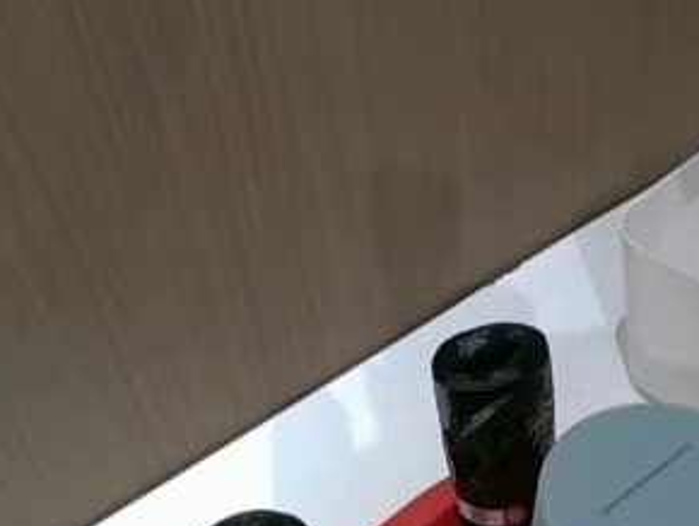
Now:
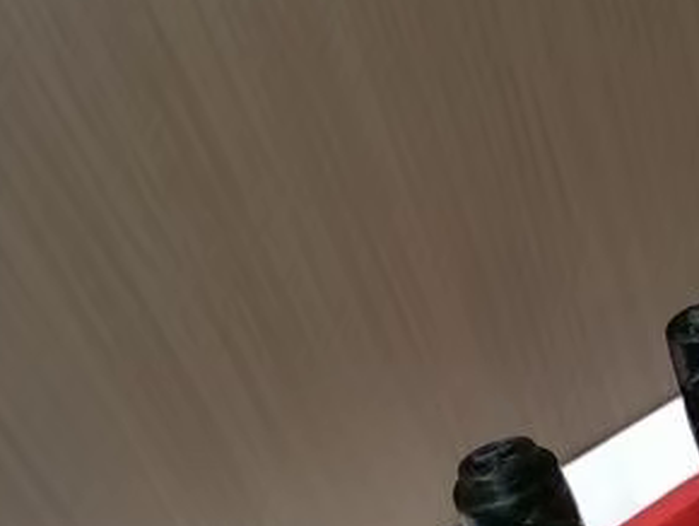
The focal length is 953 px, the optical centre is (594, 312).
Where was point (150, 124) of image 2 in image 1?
out of view
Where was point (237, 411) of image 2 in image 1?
out of view
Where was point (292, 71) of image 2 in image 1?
out of view
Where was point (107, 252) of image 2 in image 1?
out of view
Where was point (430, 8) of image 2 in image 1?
out of view
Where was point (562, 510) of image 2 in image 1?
out of view
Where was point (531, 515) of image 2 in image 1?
out of view
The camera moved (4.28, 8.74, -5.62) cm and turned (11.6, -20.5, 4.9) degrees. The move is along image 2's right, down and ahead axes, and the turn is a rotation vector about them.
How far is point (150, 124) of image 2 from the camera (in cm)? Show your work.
In image 1: out of view, so can't triangulate
Depth by eye ~ 44.9 cm
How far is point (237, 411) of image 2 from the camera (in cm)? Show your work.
In image 1: out of view, so can't triangulate
Depth by eye ~ 50.8 cm
